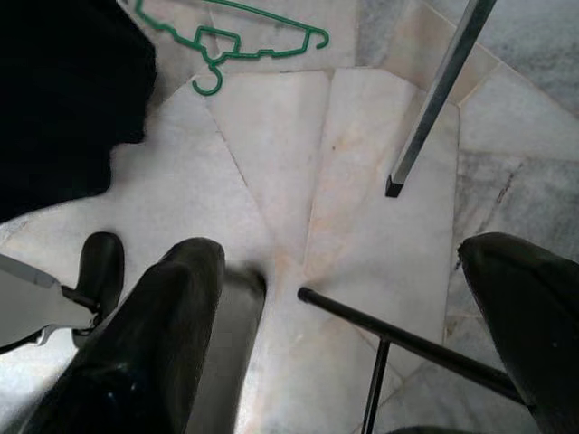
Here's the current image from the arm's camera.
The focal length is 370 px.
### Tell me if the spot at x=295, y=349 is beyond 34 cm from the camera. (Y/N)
Y

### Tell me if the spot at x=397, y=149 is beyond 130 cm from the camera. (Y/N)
N

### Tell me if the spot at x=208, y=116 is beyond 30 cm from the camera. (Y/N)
Y

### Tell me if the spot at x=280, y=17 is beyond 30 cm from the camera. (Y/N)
Y

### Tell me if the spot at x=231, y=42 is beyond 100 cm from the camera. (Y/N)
N

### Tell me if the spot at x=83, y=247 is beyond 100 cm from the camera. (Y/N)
N

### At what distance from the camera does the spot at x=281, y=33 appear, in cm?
65.0

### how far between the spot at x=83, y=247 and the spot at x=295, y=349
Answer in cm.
40.3

